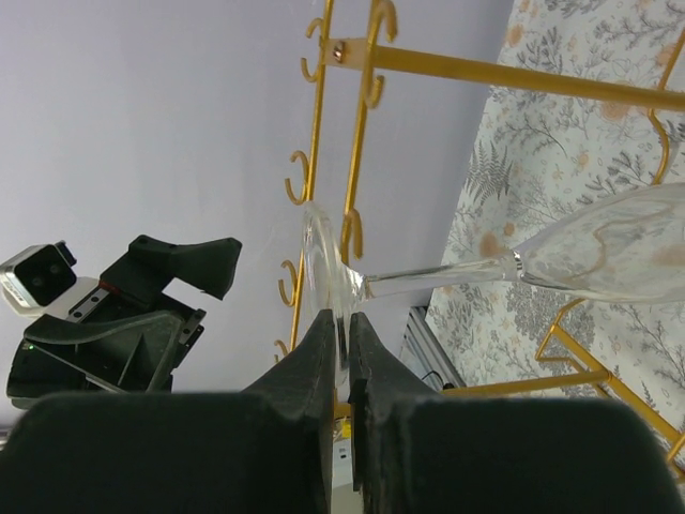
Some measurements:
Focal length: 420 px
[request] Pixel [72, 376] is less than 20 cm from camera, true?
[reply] No.
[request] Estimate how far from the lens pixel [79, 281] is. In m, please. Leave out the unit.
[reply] 0.364
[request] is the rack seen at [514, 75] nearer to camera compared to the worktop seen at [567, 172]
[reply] Yes.
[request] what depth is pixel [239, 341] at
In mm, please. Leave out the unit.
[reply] 860
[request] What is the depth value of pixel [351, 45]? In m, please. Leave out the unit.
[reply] 0.181
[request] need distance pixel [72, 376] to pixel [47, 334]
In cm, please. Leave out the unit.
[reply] 6.2
